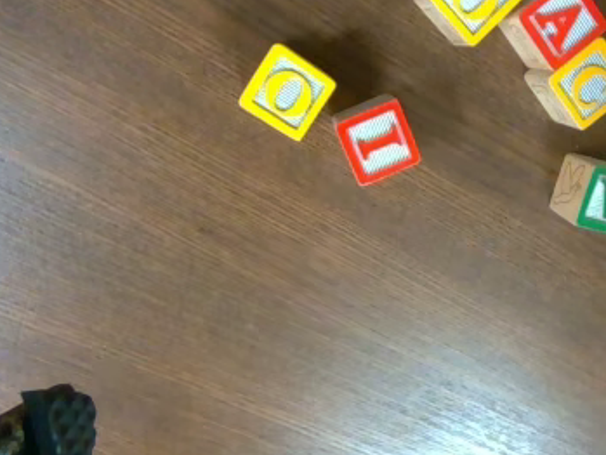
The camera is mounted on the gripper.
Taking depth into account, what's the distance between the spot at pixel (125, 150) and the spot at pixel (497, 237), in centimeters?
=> Roughly 18.9 centimeters.
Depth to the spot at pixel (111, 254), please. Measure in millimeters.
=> Roughly 292 millimeters.
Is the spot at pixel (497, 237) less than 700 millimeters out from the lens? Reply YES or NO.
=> YES.
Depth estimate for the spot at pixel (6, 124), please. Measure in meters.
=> Roughly 0.273 meters.
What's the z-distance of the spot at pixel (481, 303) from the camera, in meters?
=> Roughly 0.299 meters.
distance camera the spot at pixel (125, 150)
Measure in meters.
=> Roughly 0.276 meters.
